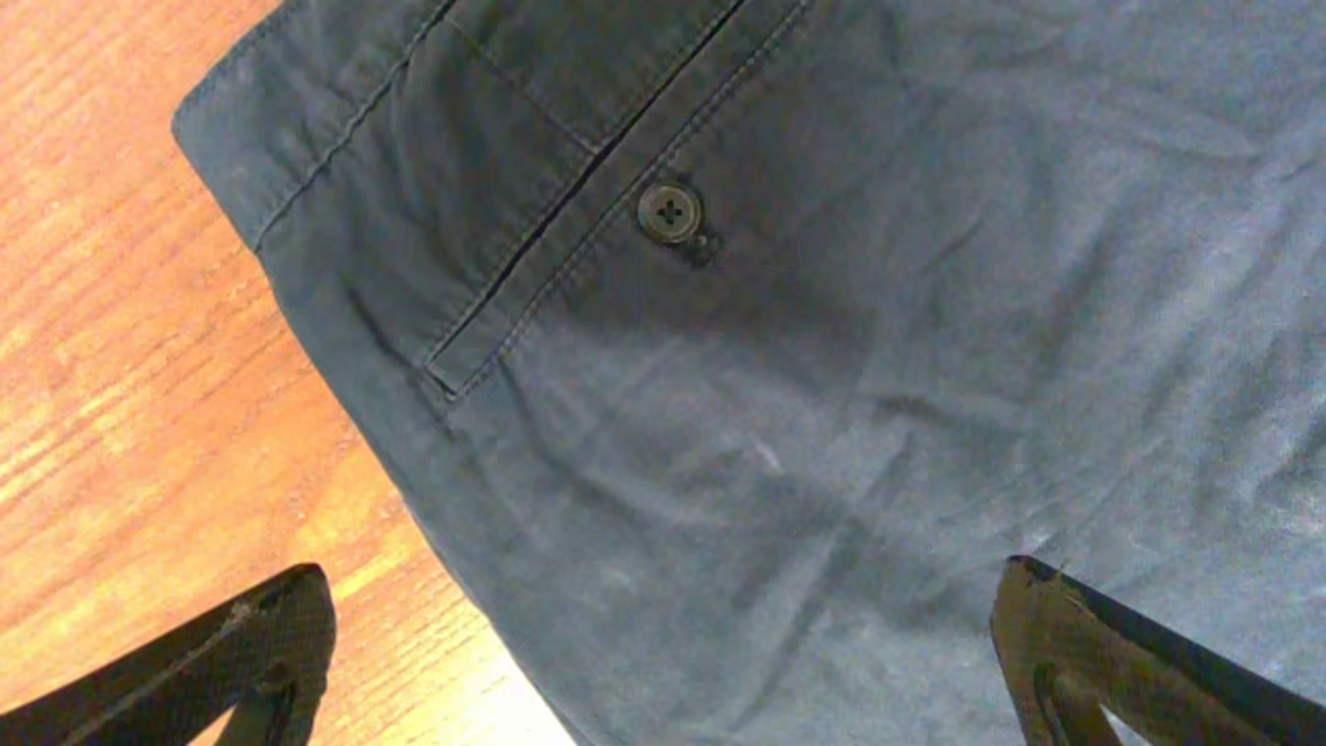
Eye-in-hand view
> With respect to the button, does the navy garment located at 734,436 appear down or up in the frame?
down
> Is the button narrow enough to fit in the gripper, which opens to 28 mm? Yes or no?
yes
